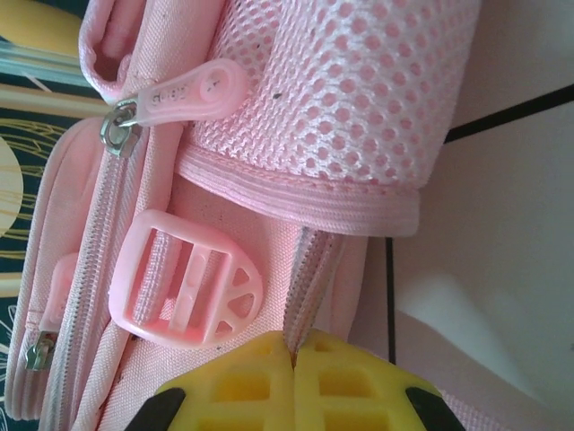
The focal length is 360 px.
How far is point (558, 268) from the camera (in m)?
0.084
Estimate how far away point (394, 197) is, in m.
0.066
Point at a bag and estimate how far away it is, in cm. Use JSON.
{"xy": [249, 171], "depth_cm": 7.6}
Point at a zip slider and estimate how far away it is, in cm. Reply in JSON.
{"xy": [208, 93], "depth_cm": 7.4}
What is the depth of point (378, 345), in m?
0.141
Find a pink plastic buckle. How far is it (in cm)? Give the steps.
Position in the image: (236, 280)
Opposite edges: (117, 264), (259, 308)
Size in pixels = √((259 - 117)² + (308 - 264)²) = 149 px
Actual size ≈ 3.8 cm
Distance from the camera = focal length · actual size / size in pixels = 360 · 3.8 / 149 = 9.2 cm
